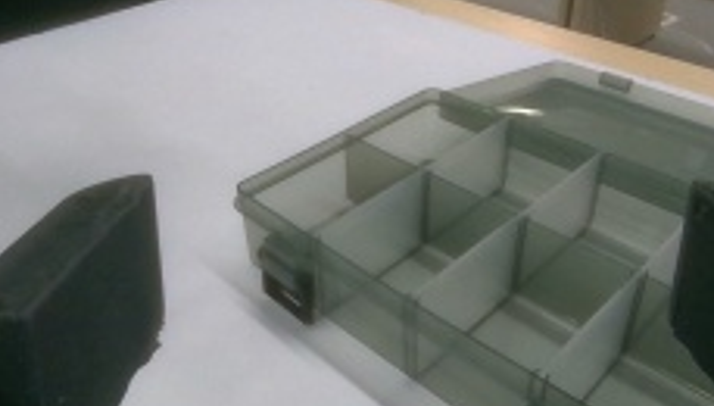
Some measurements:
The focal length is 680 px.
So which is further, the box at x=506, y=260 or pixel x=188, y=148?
Pixel x=188, y=148.
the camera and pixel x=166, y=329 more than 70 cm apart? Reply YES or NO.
NO.
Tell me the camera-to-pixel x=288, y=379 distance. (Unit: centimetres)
About 25.2 cm.
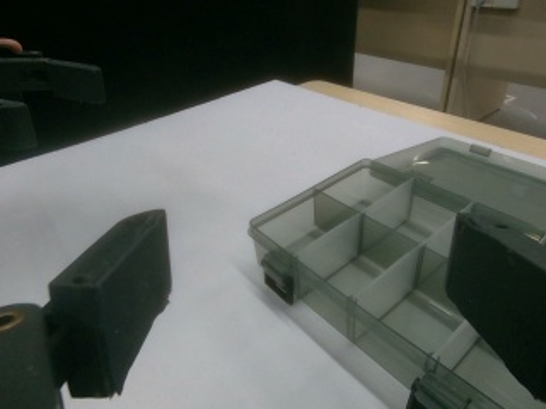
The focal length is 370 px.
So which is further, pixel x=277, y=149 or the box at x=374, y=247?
Pixel x=277, y=149.
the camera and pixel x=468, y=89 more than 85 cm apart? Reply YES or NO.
YES.
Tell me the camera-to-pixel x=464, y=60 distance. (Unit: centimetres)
About 164.6 cm.
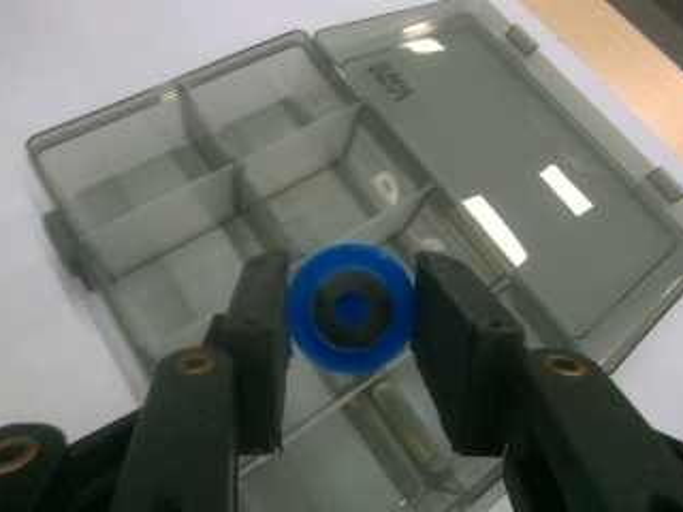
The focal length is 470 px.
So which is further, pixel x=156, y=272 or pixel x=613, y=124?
Pixel x=613, y=124.
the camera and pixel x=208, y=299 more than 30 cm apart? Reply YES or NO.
NO.
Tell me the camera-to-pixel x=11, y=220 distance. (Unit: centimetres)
About 19.6 cm.
